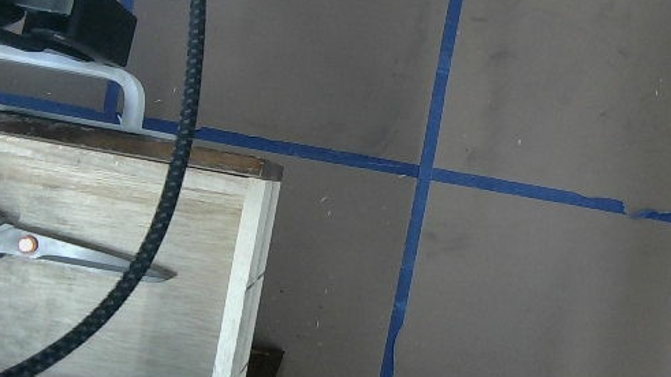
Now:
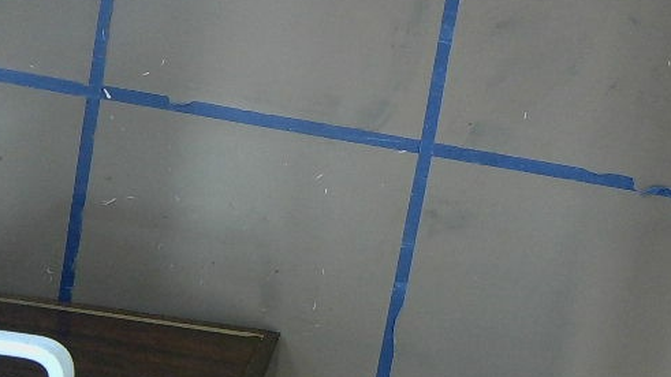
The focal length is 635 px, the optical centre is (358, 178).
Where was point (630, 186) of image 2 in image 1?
[620, 209]
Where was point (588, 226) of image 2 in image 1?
[580, 247]
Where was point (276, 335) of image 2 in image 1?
[281, 353]
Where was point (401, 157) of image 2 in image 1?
[401, 181]
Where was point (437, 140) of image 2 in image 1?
[436, 164]
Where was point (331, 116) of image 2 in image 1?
[334, 142]
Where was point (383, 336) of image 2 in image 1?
[383, 354]
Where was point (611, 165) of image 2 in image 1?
[602, 190]
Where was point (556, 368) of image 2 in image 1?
out of view
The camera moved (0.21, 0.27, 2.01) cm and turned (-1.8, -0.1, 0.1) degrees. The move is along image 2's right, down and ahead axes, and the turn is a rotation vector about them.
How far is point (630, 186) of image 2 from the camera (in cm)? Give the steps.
Same point in image 1: (620, 209)
Lens distortion: small
Without the rotation = (620, 209) rotated by (1.8, 0.1, -0.1) degrees = (621, 189)
Parallax in x = 621 - 630 = -9 px, too small to triangulate
Depth by eye ≈ 46.0 cm
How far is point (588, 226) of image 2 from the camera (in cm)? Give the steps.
Same point in image 1: (580, 247)
Lens distortion: small
Without the rotation = (580, 247) rotated by (1.8, 0.1, -0.1) degrees = (581, 227)
Parallax in x = 581 - 588 = -7 px, too small to triangulate
Depth by eye ≈ 46.3 cm
